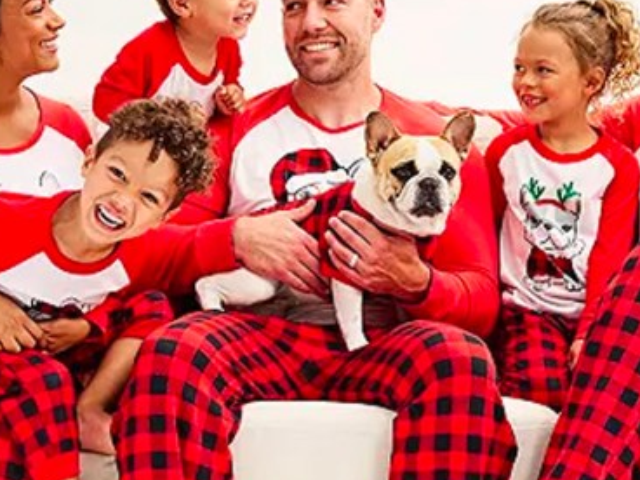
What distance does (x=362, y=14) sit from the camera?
9.98 ft

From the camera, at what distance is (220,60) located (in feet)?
10.5

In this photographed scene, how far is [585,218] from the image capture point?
2971 millimetres

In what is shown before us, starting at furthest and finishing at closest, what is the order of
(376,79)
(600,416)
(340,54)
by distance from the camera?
(376,79)
(340,54)
(600,416)

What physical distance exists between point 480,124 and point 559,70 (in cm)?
34

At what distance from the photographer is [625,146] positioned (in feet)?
9.95

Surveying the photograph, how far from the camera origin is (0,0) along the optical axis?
294 centimetres

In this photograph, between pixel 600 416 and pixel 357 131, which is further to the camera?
pixel 357 131

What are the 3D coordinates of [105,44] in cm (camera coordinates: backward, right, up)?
(-445, -46, 42)

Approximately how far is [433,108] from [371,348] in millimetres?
507

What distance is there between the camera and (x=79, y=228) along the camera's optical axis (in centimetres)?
281

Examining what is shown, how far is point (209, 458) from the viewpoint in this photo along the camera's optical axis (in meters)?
2.62

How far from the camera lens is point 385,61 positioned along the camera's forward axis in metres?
4.42

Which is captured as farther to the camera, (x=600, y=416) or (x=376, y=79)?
(x=376, y=79)

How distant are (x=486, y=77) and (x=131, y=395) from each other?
194 cm

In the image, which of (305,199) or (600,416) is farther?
(305,199)

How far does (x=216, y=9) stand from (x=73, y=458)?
0.81 m

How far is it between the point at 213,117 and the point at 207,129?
0.14 m

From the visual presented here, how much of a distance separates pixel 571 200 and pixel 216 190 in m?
0.53

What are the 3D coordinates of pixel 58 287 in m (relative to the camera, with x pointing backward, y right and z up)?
(-2.82, -0.36, -0.07)

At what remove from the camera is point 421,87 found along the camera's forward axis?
4430 millimetres

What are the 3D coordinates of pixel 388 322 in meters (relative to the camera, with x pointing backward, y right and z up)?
(-2.96, 0.10, -0.12)

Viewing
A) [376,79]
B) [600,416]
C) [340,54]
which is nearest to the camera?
[600,416]
